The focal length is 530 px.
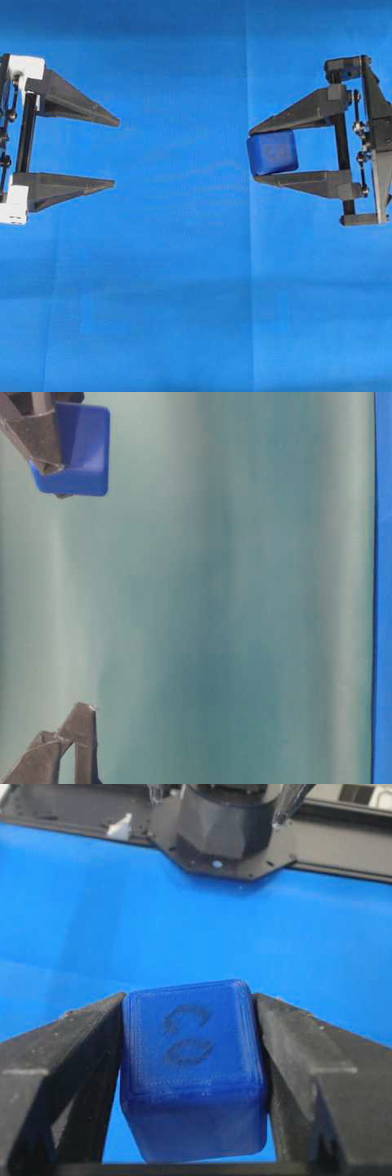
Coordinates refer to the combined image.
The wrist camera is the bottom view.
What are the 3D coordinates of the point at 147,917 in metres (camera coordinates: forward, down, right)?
(0.624, -0.074, -0.057)

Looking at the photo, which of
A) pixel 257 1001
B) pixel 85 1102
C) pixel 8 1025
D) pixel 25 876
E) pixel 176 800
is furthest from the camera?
pixel 176 800

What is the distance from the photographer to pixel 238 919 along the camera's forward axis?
64.5 centimetres

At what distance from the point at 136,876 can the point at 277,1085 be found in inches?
22.35

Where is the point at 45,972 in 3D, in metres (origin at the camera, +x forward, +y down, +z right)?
(0.548, -0.008, -0.155)

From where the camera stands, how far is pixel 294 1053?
108mm

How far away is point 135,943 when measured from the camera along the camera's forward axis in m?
0.594

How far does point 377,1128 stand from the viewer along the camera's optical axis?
7.8cm

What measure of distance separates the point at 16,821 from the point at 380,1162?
0.713 metres

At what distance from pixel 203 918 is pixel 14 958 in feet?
0.723

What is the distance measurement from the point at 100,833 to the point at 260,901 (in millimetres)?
233

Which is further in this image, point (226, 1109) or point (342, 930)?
point (342, 930)

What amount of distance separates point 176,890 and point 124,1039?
0.540 m

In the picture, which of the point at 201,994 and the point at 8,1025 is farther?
the point at 8,1025

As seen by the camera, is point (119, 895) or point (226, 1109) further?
point (119, 895)

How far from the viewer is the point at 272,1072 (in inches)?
5.25

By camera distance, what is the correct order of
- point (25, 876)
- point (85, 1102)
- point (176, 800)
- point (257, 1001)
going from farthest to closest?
point (176, 800), point (25, 876), point (257, 1001), point (85, 1102)

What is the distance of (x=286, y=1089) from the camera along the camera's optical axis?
12.6cm

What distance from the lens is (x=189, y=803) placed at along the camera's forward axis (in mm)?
673

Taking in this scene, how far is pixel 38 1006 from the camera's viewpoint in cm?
51.9

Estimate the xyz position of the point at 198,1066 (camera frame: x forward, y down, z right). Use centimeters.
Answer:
(13.0, 2.1, 0.1)

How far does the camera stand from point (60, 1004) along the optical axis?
525mm
